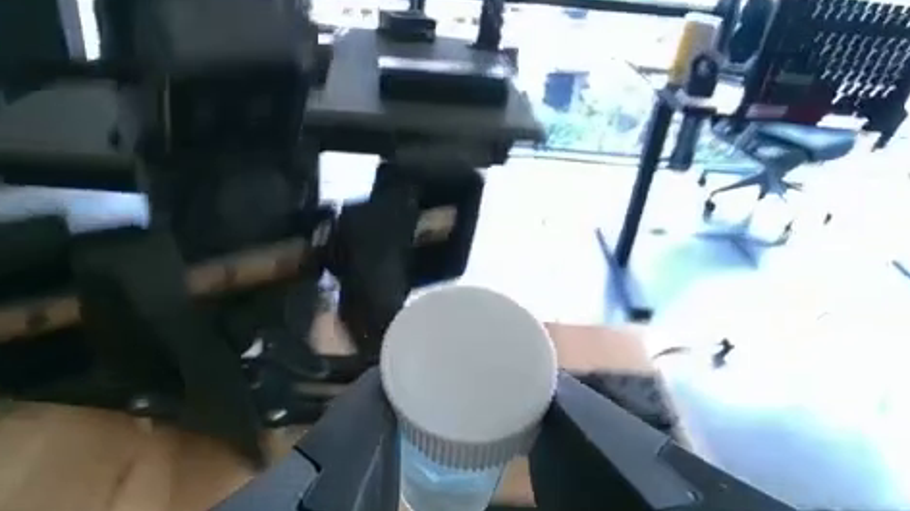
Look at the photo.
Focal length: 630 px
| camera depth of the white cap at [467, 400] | 8.8 centimeters |
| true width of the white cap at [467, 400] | 2.5 centimeters |
